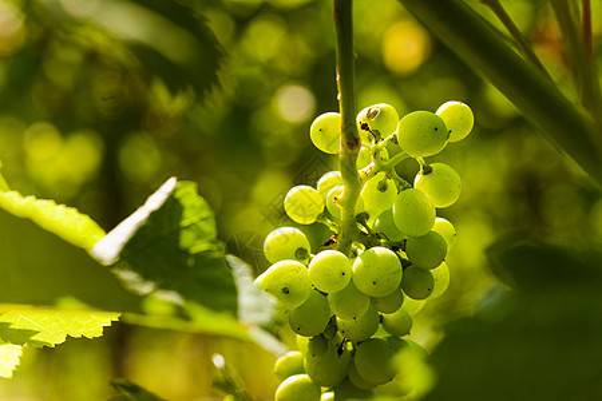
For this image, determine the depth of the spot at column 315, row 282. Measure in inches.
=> 12.4in.
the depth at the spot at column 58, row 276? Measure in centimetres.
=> 23.5cm.
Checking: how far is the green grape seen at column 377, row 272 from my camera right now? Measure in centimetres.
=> 30.8cm.
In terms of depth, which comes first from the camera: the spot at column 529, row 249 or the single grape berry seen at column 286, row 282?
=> The spot at column 529, row 249.
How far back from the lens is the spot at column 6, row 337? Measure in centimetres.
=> 29.4cm.
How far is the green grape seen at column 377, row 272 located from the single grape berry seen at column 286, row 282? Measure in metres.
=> 0.029m.
